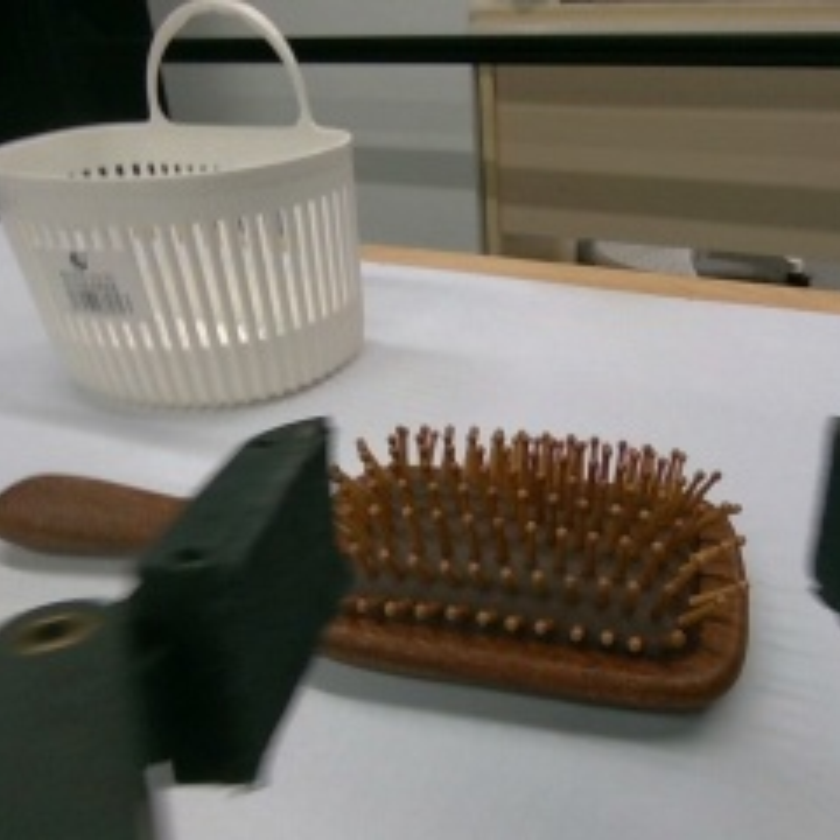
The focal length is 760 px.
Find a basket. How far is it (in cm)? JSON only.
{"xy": [180, 225], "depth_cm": 28.5}
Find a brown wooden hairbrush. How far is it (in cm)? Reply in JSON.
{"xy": [544, 551], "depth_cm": 19.9}
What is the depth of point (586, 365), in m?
0.362
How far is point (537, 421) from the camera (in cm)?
31.7
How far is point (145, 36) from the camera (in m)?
1.341
